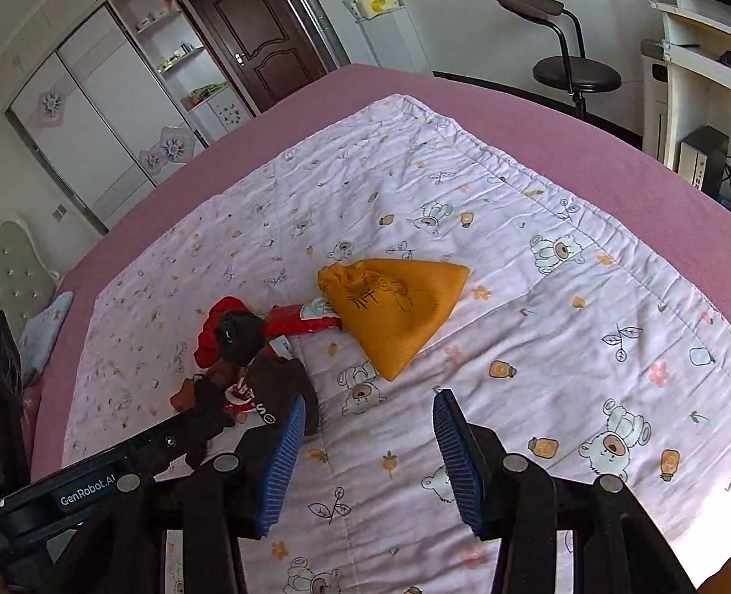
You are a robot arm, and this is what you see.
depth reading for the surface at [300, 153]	73.0 cm
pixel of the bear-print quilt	[562, 330]
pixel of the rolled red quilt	no rolled red quilt in this image
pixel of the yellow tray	not in this picture
